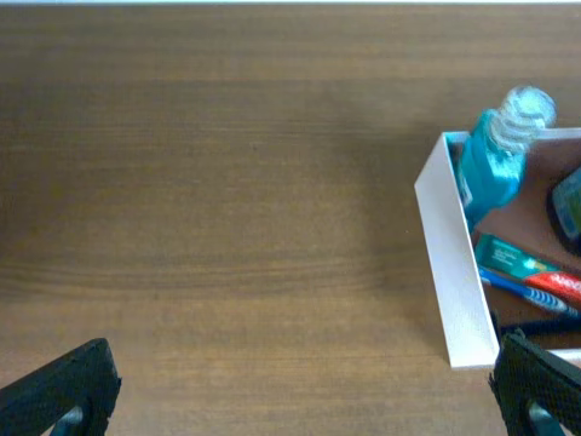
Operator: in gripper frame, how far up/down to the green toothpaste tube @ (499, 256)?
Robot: down by 5.2in
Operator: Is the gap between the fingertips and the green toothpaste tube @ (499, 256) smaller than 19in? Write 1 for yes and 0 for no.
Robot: 1
